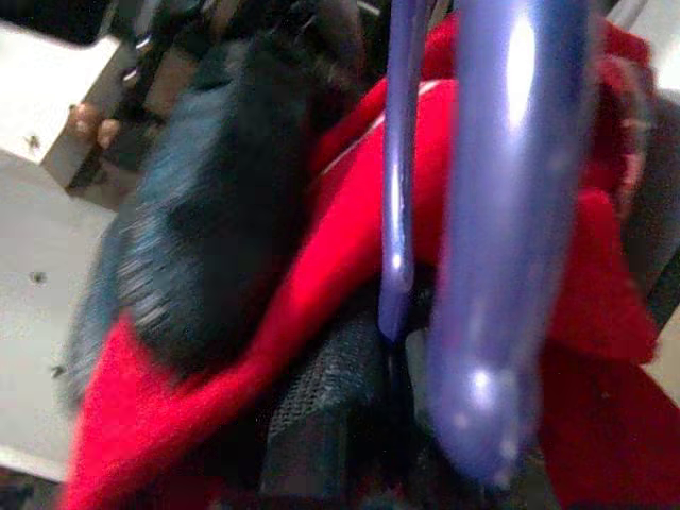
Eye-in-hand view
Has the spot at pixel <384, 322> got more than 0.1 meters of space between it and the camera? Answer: No.
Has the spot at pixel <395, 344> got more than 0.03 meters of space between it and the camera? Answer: Yes.
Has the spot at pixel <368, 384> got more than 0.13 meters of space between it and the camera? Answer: No.
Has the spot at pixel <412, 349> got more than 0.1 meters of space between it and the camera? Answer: No.
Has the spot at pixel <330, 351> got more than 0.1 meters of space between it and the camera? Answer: No.
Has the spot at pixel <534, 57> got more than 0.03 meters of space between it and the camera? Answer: Yes.
